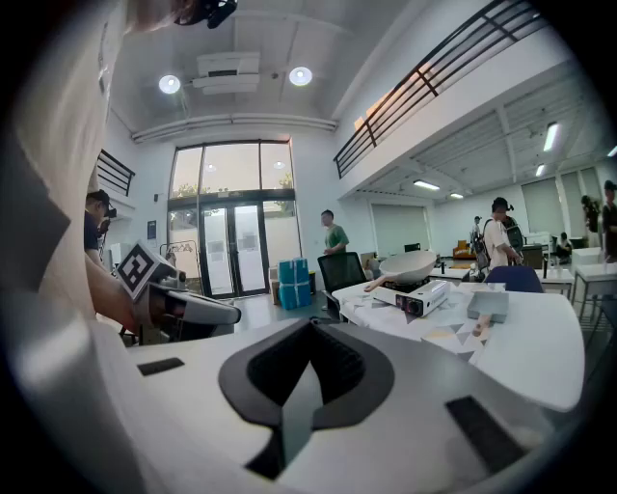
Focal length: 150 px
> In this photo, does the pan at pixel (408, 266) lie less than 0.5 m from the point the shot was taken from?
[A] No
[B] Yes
[A] No
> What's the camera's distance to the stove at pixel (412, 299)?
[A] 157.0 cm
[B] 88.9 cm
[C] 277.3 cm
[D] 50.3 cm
[D] 50.3 cm
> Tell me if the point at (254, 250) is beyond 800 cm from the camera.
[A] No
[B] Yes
[A] No
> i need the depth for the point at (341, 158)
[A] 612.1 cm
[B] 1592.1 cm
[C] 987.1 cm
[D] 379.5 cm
[D] 379.5 cm
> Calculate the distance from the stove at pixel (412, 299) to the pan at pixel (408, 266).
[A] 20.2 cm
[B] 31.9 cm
[B] 31.9 cm
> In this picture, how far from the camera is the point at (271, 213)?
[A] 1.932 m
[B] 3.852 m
[B] 3.852 m
